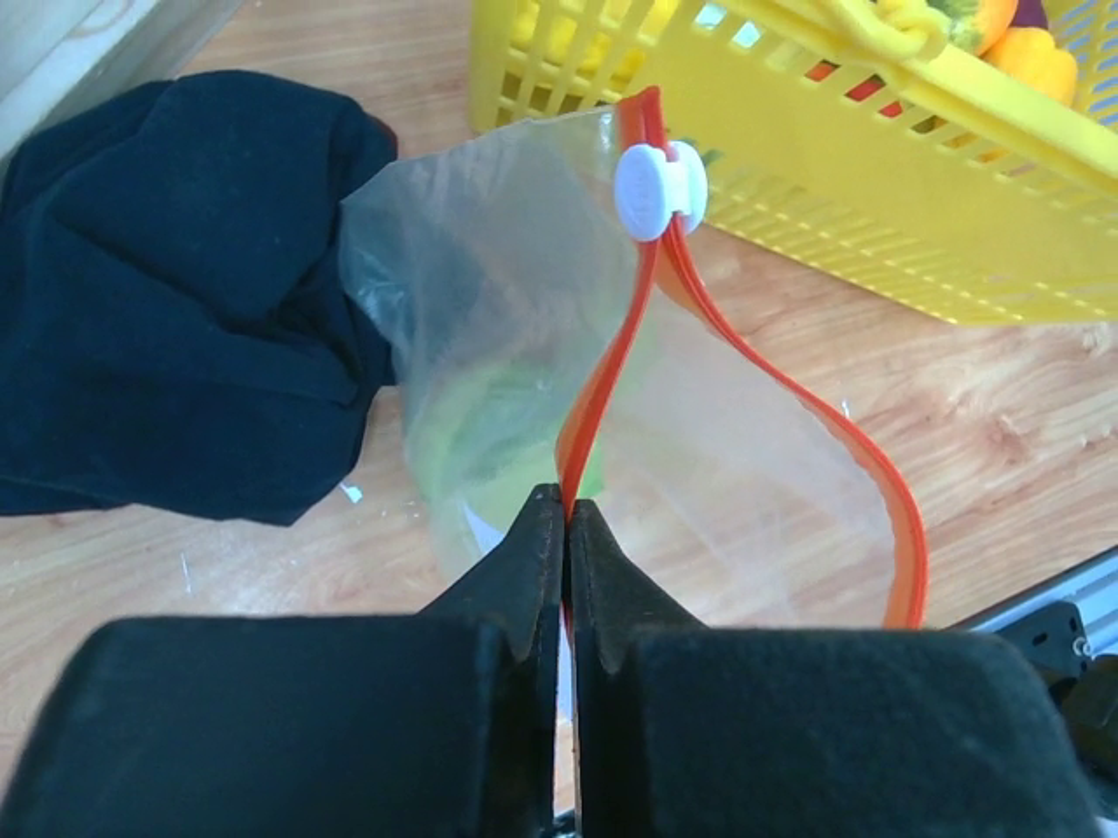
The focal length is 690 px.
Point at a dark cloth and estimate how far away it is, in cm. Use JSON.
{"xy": [158, 332], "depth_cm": 25.0}
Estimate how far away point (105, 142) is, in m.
0.288
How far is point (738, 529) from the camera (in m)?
0.448
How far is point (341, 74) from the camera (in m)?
0.385
